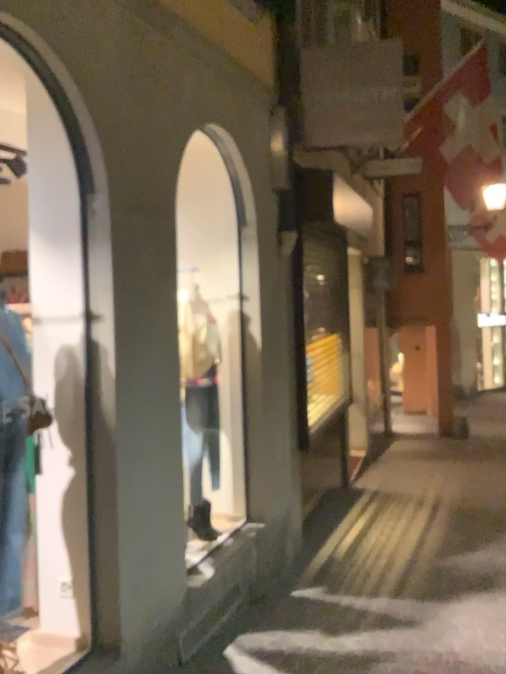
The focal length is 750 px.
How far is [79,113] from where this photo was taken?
10.5ft

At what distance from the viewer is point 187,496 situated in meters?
4.21

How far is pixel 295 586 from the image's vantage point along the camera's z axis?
497cm

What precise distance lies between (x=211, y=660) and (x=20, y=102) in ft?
9.73

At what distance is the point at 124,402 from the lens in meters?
3.42

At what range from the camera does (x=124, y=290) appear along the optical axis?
342cm

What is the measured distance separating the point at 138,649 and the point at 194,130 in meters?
2.73

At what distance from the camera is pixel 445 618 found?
4546mm

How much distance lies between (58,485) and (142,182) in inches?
56.8

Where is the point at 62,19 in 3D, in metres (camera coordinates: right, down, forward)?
(-0.77, -1.28, 2.97)

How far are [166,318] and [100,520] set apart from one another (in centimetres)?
97

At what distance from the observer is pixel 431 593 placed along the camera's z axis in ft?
16.1

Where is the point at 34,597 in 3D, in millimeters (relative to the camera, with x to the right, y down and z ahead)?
(-986, 1170, 3506)

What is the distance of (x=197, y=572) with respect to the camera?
4.34 meters

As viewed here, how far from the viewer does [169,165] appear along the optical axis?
12.6 ft

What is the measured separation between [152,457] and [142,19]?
6.96 ft

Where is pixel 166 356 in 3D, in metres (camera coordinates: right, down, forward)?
(-0.42, 0.10, 3.68)
